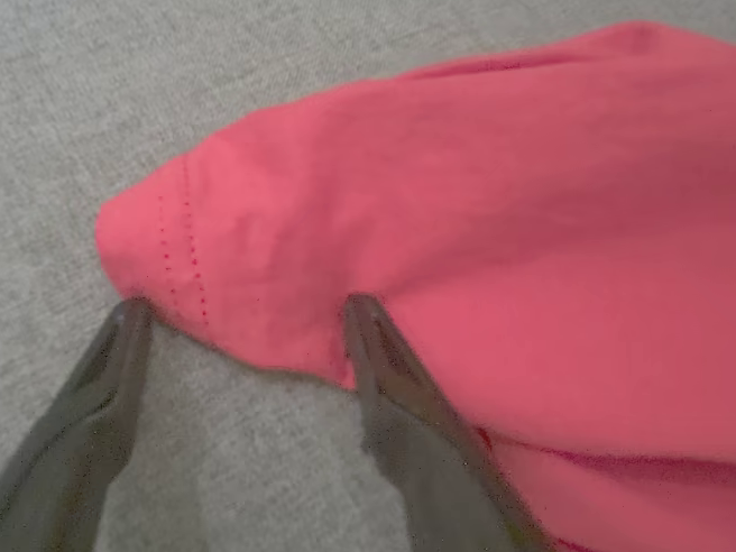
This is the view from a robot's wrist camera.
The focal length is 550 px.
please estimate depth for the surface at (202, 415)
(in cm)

The surface at (202, 415) sits about 9.8 centimeters away.

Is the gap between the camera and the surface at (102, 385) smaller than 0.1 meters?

yes

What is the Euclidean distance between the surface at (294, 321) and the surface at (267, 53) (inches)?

~2.8 inches

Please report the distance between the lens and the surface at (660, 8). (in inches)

Approximately 7.4 inches.

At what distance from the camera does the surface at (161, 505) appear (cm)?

9.0 centimeters from the camera.

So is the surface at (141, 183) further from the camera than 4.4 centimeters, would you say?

yes

